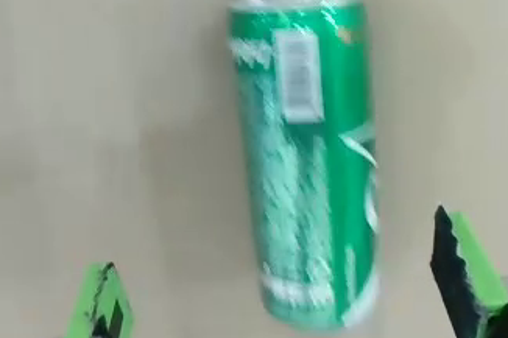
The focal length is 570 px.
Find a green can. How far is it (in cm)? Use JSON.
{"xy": [298, 44], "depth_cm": 18.4}
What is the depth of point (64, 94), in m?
0.236
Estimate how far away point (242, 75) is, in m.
0.197
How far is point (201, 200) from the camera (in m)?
0.251
